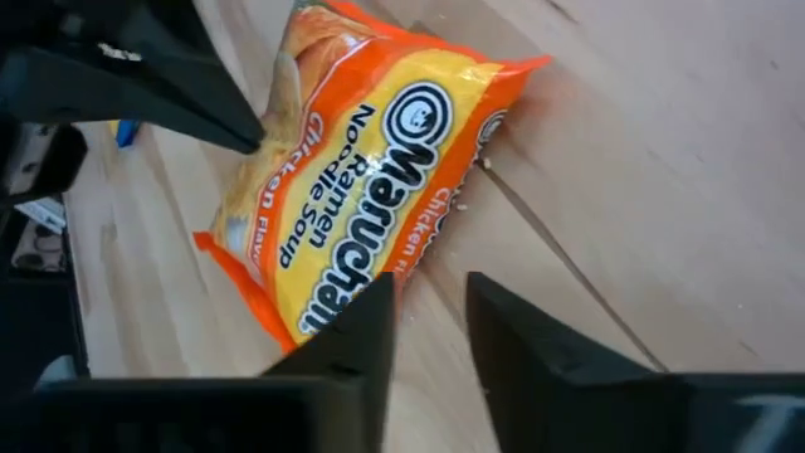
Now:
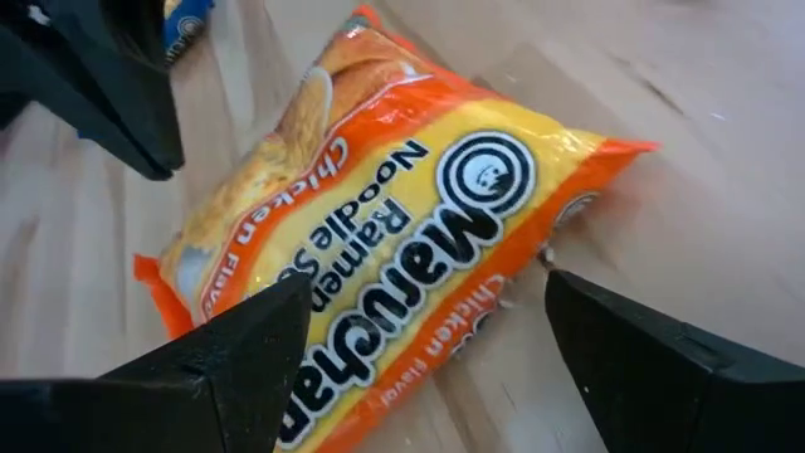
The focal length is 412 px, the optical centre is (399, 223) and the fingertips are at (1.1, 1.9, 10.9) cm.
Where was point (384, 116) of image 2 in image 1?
[340, 88]
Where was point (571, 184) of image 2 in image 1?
[481, 109]
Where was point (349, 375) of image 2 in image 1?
[355, 284]
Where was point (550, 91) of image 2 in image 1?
[473, 22]
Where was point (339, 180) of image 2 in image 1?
[323, 146]
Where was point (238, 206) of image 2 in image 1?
[257, 179]
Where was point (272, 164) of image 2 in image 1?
[272, 141]
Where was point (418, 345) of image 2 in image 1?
[397, 251]
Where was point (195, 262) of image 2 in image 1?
[237, 228]
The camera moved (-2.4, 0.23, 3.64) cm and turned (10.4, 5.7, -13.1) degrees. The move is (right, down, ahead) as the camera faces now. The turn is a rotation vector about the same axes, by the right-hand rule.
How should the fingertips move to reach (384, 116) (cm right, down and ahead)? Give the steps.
Same point in image 1: (340, 88)
Lens distortion: small
With the camera's turn undone = (340, 88) rotated by (-10.4, -5.7, 13.1) degrees = (324, 151)
Parallax in x = 324 - 384 = -60 px
Pixels from centre = 324 - 399 = -75 px
Depth = (focal length * move right - pixels from centre * move ahead) / parallax = (412 * (-2.4) - (-75) * 3.64) / (-60) = (-988.8 - (-273)) / (-60) = -715.8 / (-60) = 11.9 cm
Right of the camera = (x - centre x) * depth / focal length = (384 - 399) * 11.9 / 412 = -0.4 cm
Down from the camera = (y - centre y) * depth / focal length = (116 - 223) * 11.9 / 412 = -3.1 cm
Offset = (right, down, depth) - fingertips = (-0.4, -3.1, 11.9) - (1.1, 1.9, 10.9) = (-1.5, -5.0, 1.0) cm
Between the fingers? no
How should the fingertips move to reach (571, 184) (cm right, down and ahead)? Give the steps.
Same point in image 1: (481, 109)
Lens distortion: small
With the camera's turn undone = (481, 109) rotated by (-10.4, -5.7, 13.1) degrees = (452, 203)
Parallax in x = 452 - 571 = -119 px
Pixels from centre = 452 - 399 = 53 px
Depth = (focal length * move right - pixels from centre * move ahead) / parallax = (412 * (-2.4) - 53 * 3.64) / (-119) = (-988.8 - 192.92) / (-119) = -1181.72 / (-119) = 9.9 cm
Right of the camera = (x - centre x) * depth / focal length = (571 - 399) * 9.9 / 412 = 4.1 cm
Down from the camera = (y - centre y) * depth / focal length = (184 - 223) * 9.9 / 412 = -0.9 cm
Offset = (right, down, depth) - fingertips = (4.1, -0.9, 9.9) - (1.1, 1.9, 10.9) = (3.0, -2.8, -1.0) cm
Between the fingers? no
